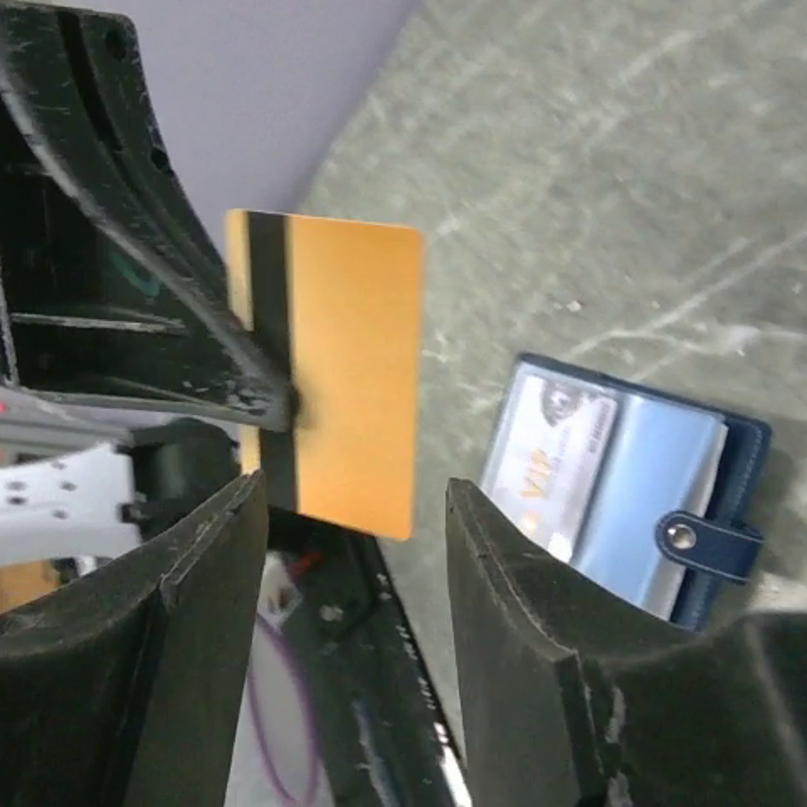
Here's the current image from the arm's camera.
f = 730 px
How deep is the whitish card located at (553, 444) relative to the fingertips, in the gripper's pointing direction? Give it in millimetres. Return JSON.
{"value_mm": 143}
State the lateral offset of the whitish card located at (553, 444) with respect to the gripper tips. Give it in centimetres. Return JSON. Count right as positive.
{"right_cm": 9.4}
